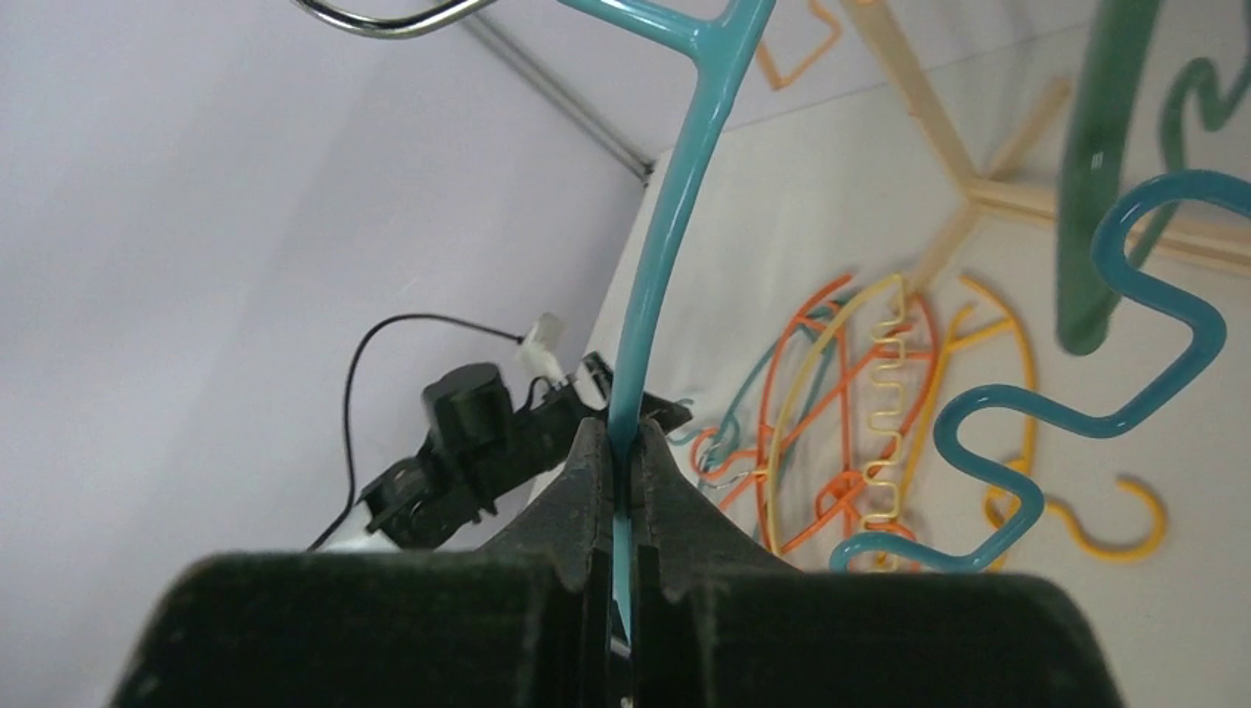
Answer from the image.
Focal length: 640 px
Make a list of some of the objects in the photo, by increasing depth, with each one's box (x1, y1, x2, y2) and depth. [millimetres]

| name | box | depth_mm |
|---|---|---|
| yellow plastic hanger | [984, 475, 1168, 563] | 448 |
| yellow plastic hanger | [900, 274, 1036, 496] | 587 |
| wooden rack | [841, 0, 1251, 292] | 592 |
| orange plastic hanger | [690, 296, 935, 555] | 603 |

